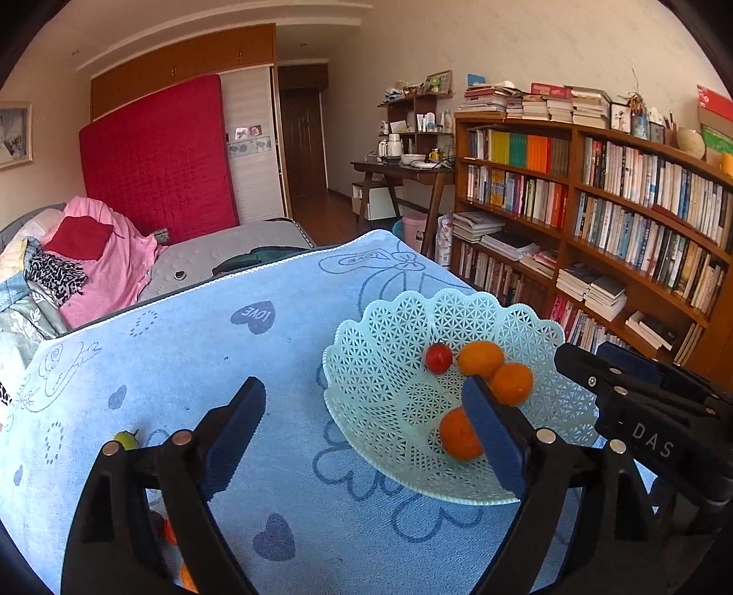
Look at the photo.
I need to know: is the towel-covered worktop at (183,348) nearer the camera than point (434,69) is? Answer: yes
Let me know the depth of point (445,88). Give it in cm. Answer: 156.5 centimeters from the camera.
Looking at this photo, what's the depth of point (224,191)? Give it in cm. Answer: Looks like 246.6 centimeters.
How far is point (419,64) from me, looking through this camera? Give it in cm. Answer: Roughly 176.1 centimeters from the viewpoint.
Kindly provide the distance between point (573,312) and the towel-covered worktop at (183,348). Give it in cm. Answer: Around 146.3 centimeters, point to point.
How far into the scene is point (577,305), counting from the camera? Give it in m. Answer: Estimated at 1.022 meters.
